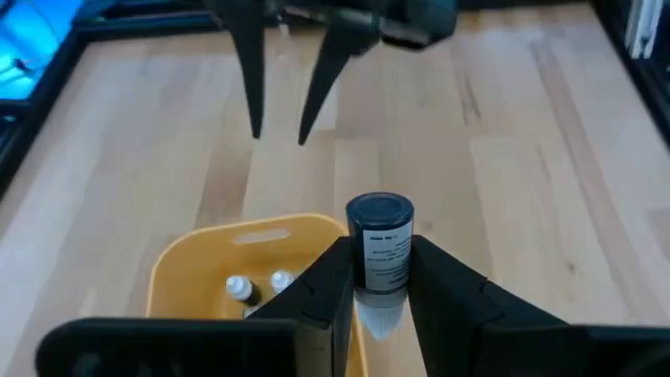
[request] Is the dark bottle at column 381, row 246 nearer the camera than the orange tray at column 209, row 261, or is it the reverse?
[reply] The dark bottle.
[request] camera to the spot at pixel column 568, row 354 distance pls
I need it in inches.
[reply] 1.5 inches.
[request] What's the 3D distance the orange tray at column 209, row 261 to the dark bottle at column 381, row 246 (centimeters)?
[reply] 21.1 centimeters.
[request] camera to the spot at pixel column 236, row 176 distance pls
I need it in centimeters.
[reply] 35.5 centimeters.
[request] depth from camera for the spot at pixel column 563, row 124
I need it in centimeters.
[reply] 34.4 centimeters.
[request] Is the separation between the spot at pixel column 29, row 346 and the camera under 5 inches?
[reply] Nope.
